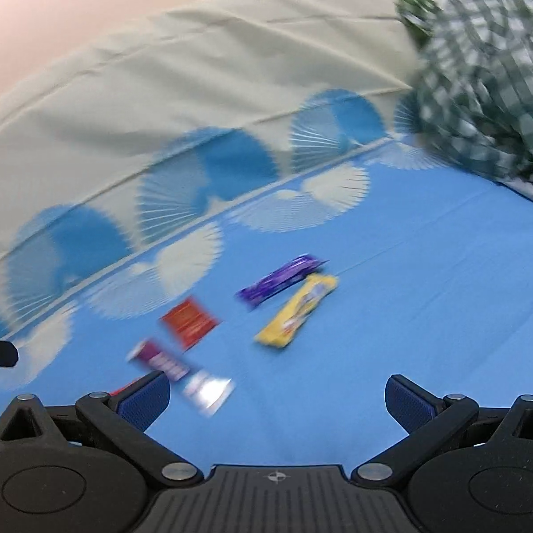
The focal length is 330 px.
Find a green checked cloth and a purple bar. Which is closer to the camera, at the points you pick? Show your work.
Green checked cloth: at (525, 98), depth: about 33.4 cm
Purple bar: at (281, 281), depth: about 43.0 cm
Comparison: 33.4 < 43.0
Closer: green checked cloth
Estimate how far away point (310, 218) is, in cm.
53.2
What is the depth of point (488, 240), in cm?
38.9
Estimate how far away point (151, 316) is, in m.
0.463
